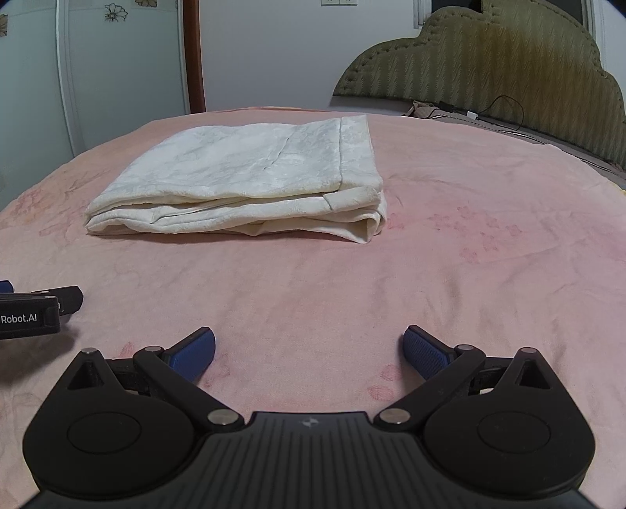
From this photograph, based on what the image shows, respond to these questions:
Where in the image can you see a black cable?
[523, 115]

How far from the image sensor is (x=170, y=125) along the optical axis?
2.089 ft

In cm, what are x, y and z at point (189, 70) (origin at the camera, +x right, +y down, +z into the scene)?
(-72.1, -117.7, 135.2)

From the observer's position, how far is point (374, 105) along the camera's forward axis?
4.581ft

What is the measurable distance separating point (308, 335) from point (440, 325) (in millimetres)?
67

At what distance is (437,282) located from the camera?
0.539ft

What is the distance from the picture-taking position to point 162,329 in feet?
0.48

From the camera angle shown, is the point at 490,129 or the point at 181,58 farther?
the point at 181,58

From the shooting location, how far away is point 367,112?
142.8 cm

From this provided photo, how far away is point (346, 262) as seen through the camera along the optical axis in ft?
0.60

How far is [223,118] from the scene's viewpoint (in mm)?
615

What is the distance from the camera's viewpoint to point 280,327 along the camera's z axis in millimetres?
145

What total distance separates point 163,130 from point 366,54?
118.8cm

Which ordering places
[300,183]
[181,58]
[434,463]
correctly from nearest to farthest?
1. [434,463]
2. [300,183]
3. [181,58]

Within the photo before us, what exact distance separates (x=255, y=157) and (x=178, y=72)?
1563 millimetres

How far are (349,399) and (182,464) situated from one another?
0.268 feet

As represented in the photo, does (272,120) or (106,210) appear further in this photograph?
(272,120)

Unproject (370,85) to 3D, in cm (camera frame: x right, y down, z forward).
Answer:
(31.2, -95.4, 130.7)
